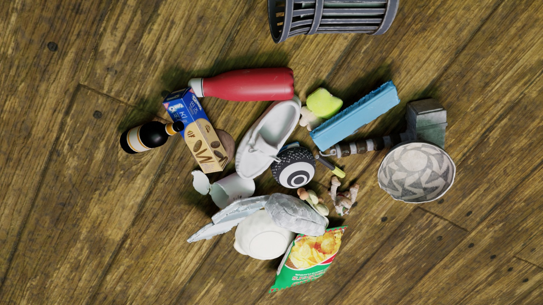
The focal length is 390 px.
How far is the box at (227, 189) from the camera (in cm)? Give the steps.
Edges: (192, 185), (255, 189)
Actual size across the line of sight ≈ 16.6 cm
Size in the image = √((255 - 192)² + (189 - 185)²) = 63 px
Depth = focal length × actual size / size in the image = 390 × 16.6 / 63 = 102.8 cm
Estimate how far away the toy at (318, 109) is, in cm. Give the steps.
Edges: (326, 89), (301, 126)
Actual size across the line of sight ≈ 11.1 cm
Size in the image = √((326 - 301)² + (126 - 89)²) = 45 px
Depth = focal length × actual size / size in the image = 390 × 11.1 / 45 = 96.2 cm
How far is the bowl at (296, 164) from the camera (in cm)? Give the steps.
Edges: (270, 167), (315, 167)
Actual size across the line of sight ≈ 11.8 cm
Size in the image = 315 - 270 = 45 px
Depth = focal length × actual size / size in the image = 390 × 11.8 / 45 = 102.3 cm
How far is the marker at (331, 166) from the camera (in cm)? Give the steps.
Edges: (315, 156), (344, 176)
Actual size across the line of sight ≈ 9.9 cm
Size in the image = √((344 - 315)² + (176 - 156)²) = 35 px
Depth = focal length × actual size / size in the image = 390 × 9.9 / 35 = 110.3 cm
